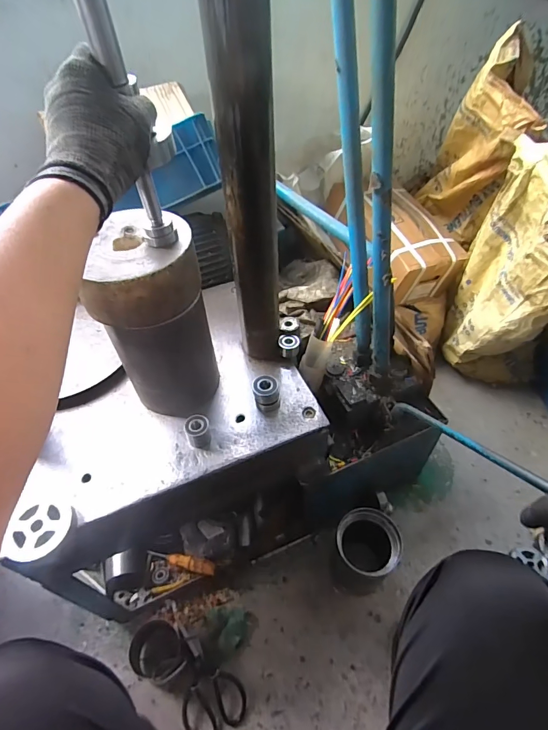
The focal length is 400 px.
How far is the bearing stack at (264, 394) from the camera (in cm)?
61.0
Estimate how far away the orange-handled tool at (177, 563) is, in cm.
85.1
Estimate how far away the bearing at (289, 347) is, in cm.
67.3
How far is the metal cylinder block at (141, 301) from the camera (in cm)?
53.7
